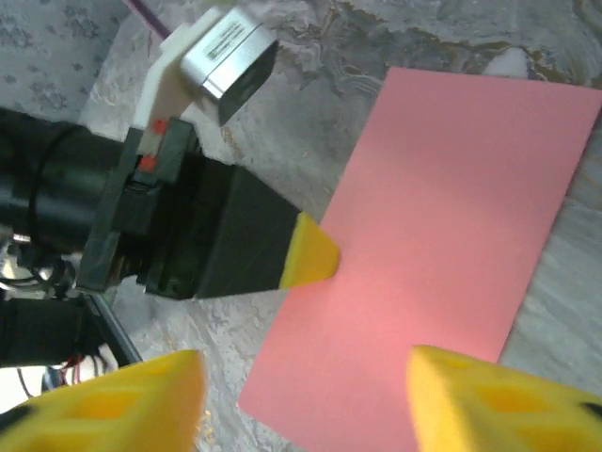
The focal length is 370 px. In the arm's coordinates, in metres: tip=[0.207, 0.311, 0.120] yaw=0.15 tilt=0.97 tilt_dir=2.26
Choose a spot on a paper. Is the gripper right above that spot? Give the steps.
Paper: at (452, 187)
Going straight down, the gripper lands at: (438, 359)
Gap right in the picture: about 0.019 m
Gap up in the picture: about 0.081 m
Picture right, in the arm's axes = (cos(yaw), sin(yaw)) = (cos(0.15), sin(0.15)) = (0.989, 0.149)
Picture up, in the arm's axes = (-sin(yaw), cos(yaw)) = (-0.149, 0.989)
Move = gap right * picture right + gap up * picture up = 0.019 * (0.989, 0.149) + 0.081 * (-0.149, 0.989) = (0.007, 0.083) m
New position = tip + move = (0.207, 0.311) + (0.007, 0.083) = (0.214, 0.394) m
Length of the move = sqrt(0.007^2 + 0.083^2) = 0.083 m
Lined up (within 0.02 m)? 0.083 >= 0.02, so no
